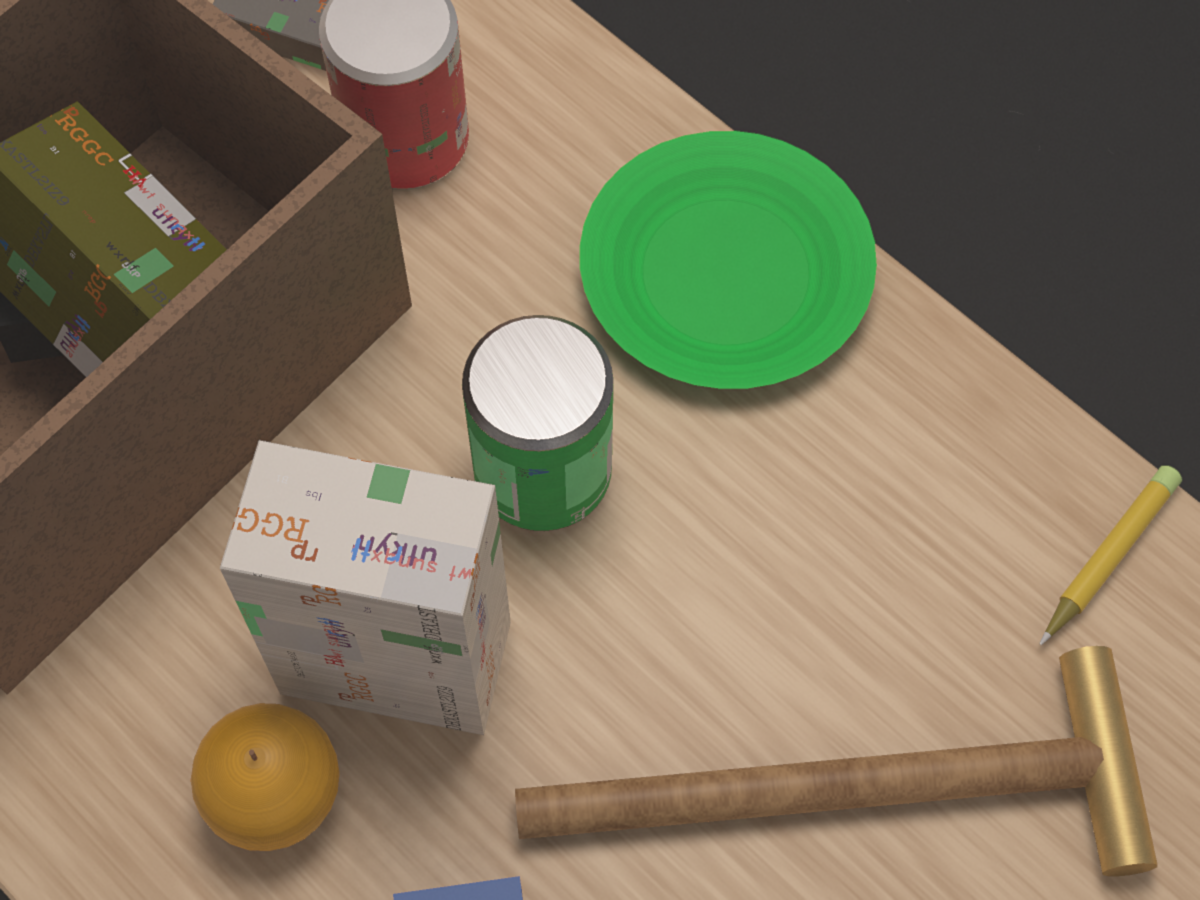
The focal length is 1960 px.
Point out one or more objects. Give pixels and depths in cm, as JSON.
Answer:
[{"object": "marker", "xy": [1113, 548], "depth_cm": 101.9}, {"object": "box", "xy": [372, 585], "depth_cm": 83.3}]

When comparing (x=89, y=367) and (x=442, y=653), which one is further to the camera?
(x=89, y=367)

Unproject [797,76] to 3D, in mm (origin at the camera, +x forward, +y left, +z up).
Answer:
(2167, -219, 413)

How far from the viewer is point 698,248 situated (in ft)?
3.623

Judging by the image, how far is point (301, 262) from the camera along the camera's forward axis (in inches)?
37.63

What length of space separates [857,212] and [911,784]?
327mm

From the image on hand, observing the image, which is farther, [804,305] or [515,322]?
[804,305]

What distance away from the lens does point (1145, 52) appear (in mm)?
2181

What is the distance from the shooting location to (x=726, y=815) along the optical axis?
3.132 ft

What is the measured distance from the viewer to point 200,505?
1.038 meters

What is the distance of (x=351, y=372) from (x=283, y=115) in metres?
0.157

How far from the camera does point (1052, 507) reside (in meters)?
1.043

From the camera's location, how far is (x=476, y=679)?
916 millimetres

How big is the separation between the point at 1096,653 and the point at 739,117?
49.46 inches

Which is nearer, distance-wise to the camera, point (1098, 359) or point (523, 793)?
point (523, 793)

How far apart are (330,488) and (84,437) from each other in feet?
0.420

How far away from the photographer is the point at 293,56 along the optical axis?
1.157 m

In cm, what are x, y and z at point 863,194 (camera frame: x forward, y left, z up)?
(210.3, -28.3, 27.4)
